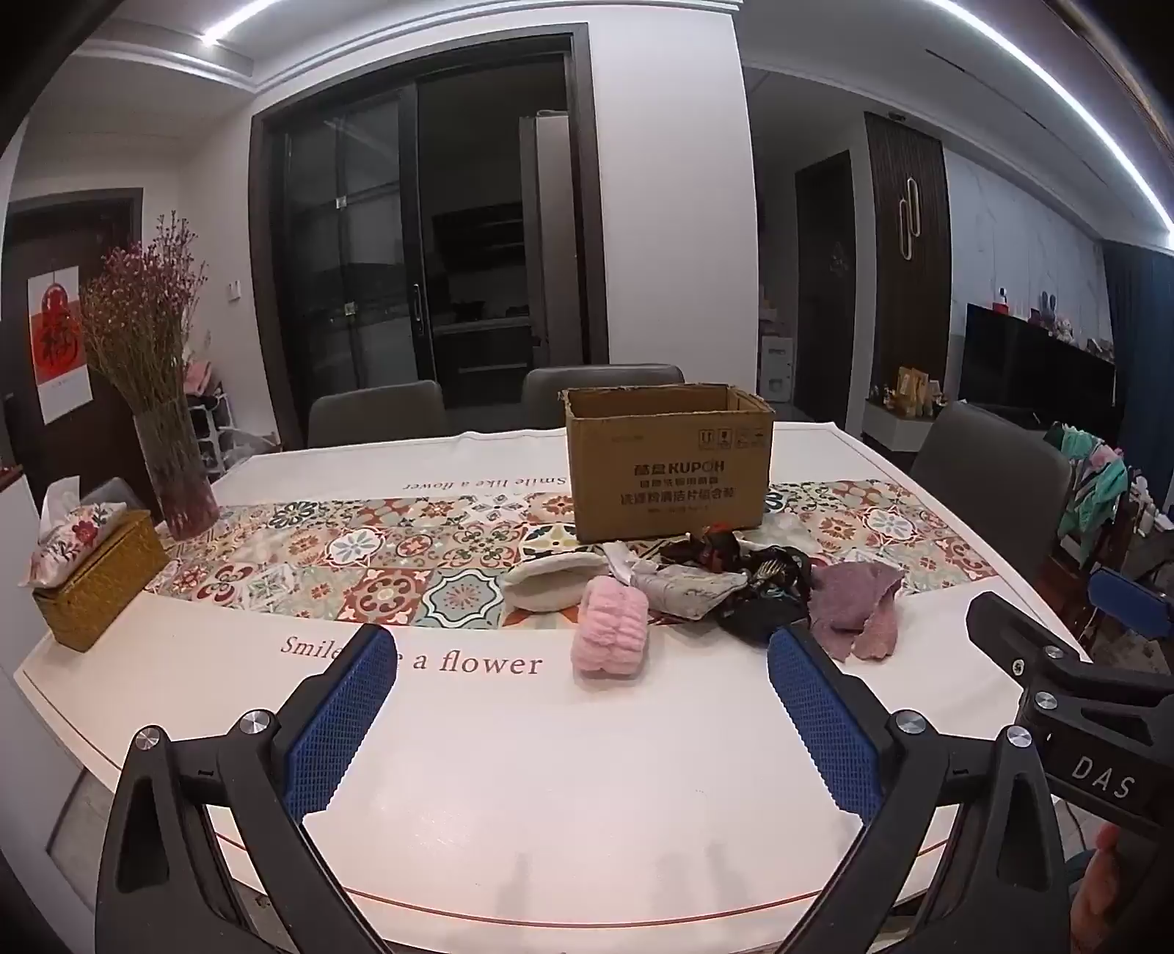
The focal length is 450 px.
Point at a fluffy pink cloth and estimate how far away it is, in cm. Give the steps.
Location: (613, 610)
Endpoints: (603, 671), (621, 584)
Apparent size = sqrt((621 - 603)^2 + (671 - 584)^2) = 89 px
Real size ≈ 7.2 cm
Distance = focal length * real size / apparent size = 450 * 7.2 / 89 = 36.4 cm
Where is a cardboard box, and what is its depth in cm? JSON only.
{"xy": [670, 459], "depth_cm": 48.1}
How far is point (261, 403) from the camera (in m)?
1.712
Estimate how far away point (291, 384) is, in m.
1.786
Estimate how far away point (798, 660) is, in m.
0.091
